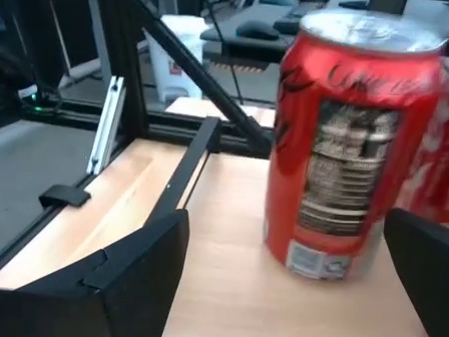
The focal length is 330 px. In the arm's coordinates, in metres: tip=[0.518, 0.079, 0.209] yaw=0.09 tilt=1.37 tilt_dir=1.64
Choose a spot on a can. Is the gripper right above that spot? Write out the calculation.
Can: pixel (361, 85)
Where the gripper would land: (273, 335)
Offset right in the image: about 0.022 m
Offset up in the image: about 0.027 m
Image right, in the arm's axes = (cos(yaw), sin(yaw)) = (cos(0.09), sin(0.09)) = (0.996, 0.090)
Image up, in the arm's axes = (-sin(yaw), cos(yaw)) = (-0.090, 0.996)
Move = offset right * image right + offset up * image up = 0.022 * (0.996, 0.090) + 0.027 * (-0.090, 0.996) = (0.019, 0.029) m
Goal = tip + move = (0.518, 0.079) + (0.019, 0.029) = (0.537, 0.108) m
Distance to move = sqrt(0.019^2 + 0.029^2) = 0.035 m
Lined up (within 0.02 m)? 0.035 >= 0.02, so no
